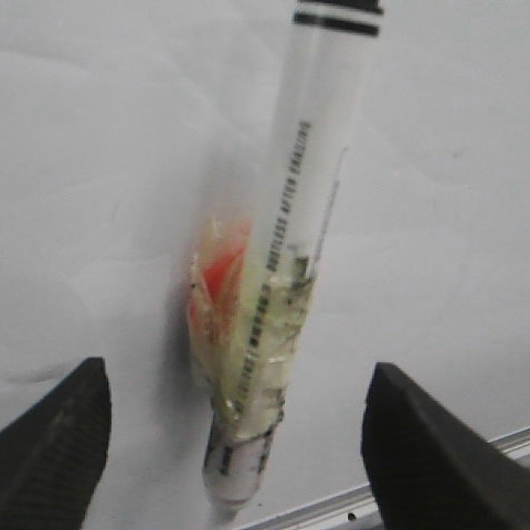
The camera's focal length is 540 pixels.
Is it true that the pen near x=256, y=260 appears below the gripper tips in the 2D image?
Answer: No.
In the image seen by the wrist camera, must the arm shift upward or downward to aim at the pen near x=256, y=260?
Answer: Up in the wrist-cam view.
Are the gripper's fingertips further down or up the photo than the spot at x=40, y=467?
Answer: The gripper's fingertips are further up in the photo.
